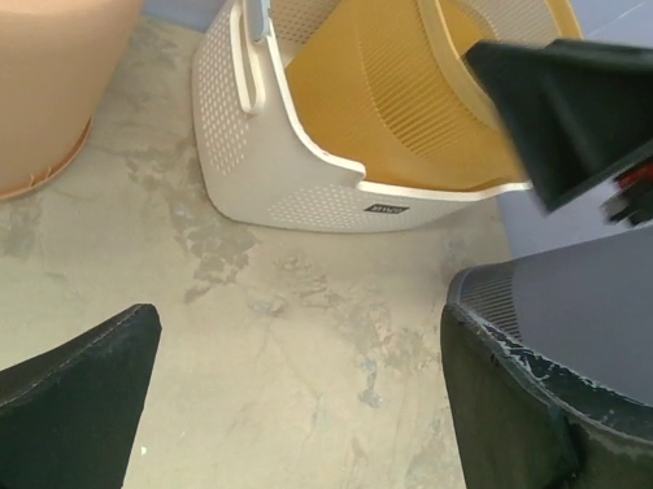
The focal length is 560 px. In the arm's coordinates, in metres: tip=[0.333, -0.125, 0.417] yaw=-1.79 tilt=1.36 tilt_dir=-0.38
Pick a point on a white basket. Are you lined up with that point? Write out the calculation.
White basket: pixel (282, 186)
Going straight down, the gripper lands at: (19, 434)
Gap right in the picture ≈ 0.160 m
Gap up in the picture ≈ 0.226 m
Picture right, in the arm's axes = (cos(yaw), sin(yaw)) = (cos(-1.79), sin(-1.79)) = (-0.217, -0.976)
Picture up, in the arm's axes = (-sin(yaw), cos(yaw)) = (0.976, -0.217)
Move = gap right * picture right + gap up * picture up = 0.160 * (-0.217, -0.976) + 0.226 * (0.976, -0.217) = (0.186, -0.205) m
New position = tip + move = (0.333, -0.125) + (0.186, -0.205) = (0.519, -0.330) m
Distance to move = sqrt(0.186^2 + (-0.205)^2) = 0.277 m
Lined up (within 0.02 m)? 0.277 >= 0.02, so no
